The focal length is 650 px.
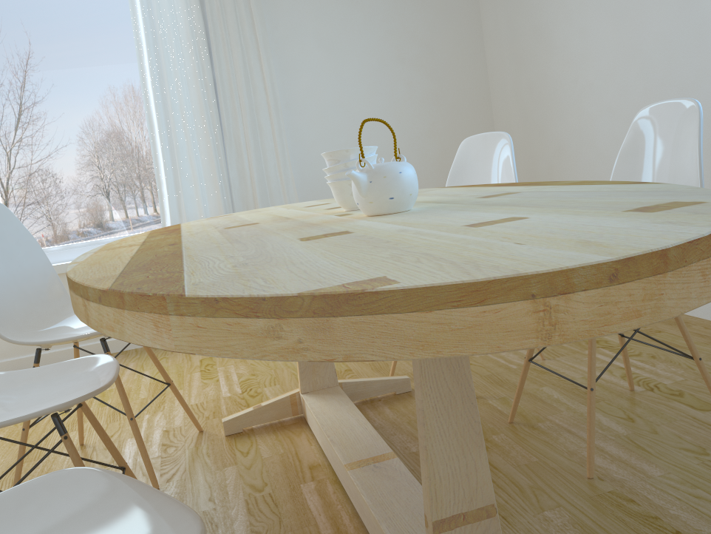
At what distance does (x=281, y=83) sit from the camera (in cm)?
381

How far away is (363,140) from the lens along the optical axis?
398 centimetres

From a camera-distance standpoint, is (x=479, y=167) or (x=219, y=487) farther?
(x=479, y=167)

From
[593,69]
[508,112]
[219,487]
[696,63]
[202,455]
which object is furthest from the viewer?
[508,112]

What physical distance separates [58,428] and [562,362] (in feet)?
5.89

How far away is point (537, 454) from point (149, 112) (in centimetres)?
280

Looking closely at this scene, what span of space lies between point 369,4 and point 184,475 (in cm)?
298

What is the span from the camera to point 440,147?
13.5ft

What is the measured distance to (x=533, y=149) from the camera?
12.4 feet

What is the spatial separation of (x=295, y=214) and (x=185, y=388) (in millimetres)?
1323

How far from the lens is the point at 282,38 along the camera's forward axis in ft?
12.4

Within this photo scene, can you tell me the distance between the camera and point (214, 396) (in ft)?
8.89

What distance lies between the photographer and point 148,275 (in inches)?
37.0

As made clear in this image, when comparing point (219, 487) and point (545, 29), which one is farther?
point (545, 29)

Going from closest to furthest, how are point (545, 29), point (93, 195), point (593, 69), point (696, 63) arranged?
point (696, 63) < point (593, 69) < point (545, 29) < point (93, 195)

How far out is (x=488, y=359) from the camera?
266cm

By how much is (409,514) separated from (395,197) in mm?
673

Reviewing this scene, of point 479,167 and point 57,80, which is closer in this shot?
point 479,167

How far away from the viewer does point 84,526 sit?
81cm

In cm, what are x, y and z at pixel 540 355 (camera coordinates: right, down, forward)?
(72, 34, 254)

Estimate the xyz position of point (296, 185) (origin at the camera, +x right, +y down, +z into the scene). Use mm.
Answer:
(-356, -490, 3900)

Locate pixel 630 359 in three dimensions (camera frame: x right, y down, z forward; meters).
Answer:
(1.01, 0.34, 2.41)

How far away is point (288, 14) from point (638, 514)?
10.6ft
